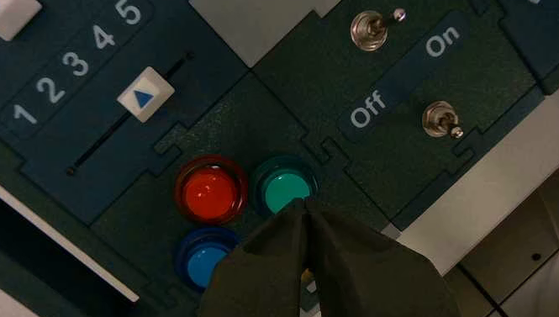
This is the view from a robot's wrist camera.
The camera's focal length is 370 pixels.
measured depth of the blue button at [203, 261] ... 0.163 metres
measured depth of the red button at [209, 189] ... 0.154 metres
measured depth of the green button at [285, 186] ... 0.159 metres
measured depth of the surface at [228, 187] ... 0.156 metres
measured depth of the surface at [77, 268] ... 0.188 metres
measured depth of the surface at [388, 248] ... 0.089 metres
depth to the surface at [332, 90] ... 0.163 metres
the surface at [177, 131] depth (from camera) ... 0.157 metres
